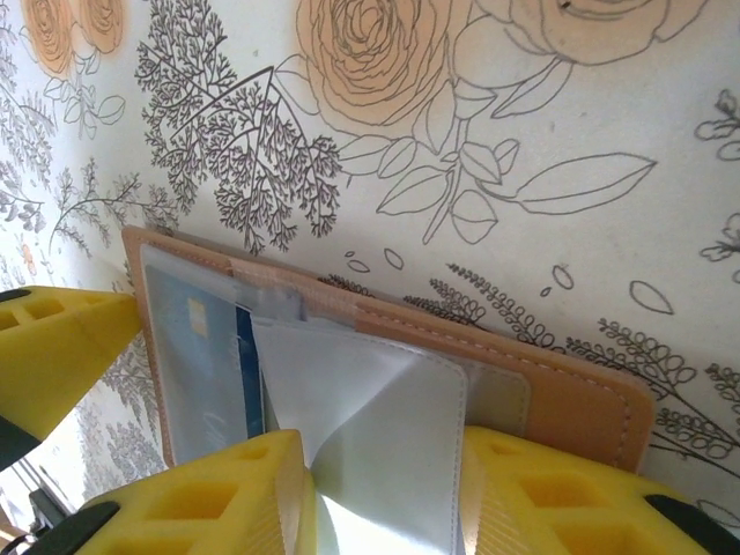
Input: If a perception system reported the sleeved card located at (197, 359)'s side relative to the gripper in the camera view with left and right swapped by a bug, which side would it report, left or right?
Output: right
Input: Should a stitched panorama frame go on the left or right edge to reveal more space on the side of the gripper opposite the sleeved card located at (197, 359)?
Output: right
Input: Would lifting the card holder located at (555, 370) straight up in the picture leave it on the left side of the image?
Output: no
